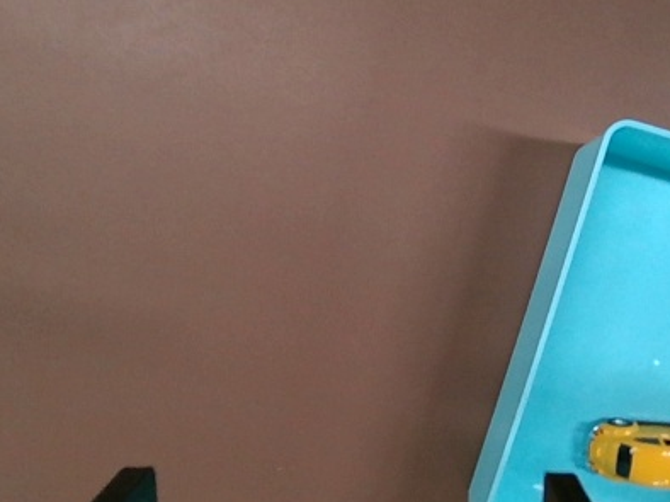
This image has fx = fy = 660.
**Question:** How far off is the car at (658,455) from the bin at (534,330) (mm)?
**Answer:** 150

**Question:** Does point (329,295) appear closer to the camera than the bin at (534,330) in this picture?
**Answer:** no

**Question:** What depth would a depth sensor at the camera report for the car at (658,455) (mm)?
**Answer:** 468

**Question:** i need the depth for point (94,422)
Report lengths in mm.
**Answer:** 551

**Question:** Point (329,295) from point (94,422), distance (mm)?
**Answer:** 219

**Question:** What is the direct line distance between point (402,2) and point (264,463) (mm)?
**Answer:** 377

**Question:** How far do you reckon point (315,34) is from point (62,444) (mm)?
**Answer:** 385

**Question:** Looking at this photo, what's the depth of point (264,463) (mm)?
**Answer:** 541

